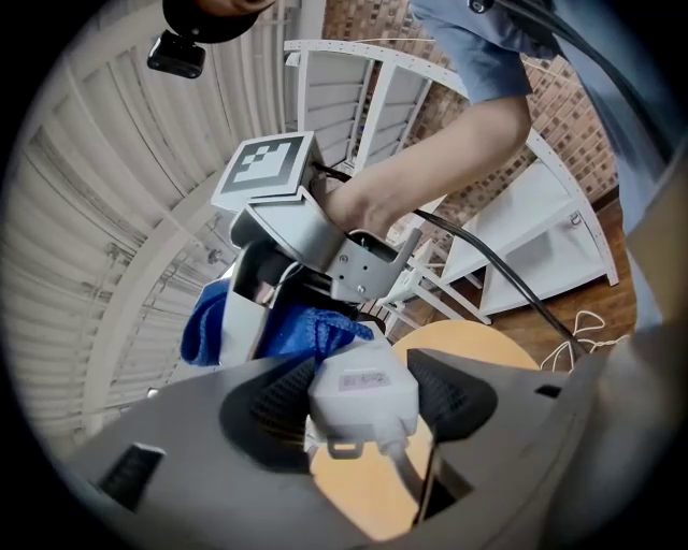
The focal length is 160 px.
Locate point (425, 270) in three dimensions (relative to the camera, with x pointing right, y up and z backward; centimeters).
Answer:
(51.1, 0.6, -111.0)

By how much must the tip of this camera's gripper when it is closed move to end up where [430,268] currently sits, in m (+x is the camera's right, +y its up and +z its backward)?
(0.597, 0.077, -1.103)

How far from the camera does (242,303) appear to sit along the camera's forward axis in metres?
0.101

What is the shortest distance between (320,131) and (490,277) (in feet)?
5.654

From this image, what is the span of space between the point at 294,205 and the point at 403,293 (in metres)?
1.391

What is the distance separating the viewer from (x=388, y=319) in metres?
2.964

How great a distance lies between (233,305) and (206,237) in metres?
2.303

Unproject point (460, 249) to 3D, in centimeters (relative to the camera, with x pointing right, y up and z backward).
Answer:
(78.9, 15.8, -107.1)

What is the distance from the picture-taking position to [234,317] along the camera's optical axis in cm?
10.1

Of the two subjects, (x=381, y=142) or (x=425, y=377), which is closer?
(x=425, y=377)

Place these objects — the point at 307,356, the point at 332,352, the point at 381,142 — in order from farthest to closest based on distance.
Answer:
1. the point at 381,142
2. the point at 332,352
3. the point at 307,356

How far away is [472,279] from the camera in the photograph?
4.467 ft

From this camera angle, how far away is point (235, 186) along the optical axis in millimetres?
98

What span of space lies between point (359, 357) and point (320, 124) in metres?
1.245

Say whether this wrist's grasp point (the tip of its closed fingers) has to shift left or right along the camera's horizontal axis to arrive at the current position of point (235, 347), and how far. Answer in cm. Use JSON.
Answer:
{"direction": "left", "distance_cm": 9.9}

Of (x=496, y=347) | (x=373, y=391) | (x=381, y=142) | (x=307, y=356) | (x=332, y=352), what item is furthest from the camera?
(x=381, y=142)

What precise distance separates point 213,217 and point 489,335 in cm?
246.4

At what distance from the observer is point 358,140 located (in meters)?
1.263

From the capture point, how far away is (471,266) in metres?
0.849

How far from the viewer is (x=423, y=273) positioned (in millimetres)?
1124

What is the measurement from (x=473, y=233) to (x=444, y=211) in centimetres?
43.2

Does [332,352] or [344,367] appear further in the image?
[332,352]

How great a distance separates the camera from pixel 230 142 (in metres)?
1.170

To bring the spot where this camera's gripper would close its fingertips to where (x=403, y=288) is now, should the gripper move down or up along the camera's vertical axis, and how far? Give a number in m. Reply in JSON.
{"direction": "down", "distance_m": 0.094}

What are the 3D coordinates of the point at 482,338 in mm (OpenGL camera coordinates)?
(343, -183, -349)

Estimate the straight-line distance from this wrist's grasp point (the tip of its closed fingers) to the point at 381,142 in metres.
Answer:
1.035
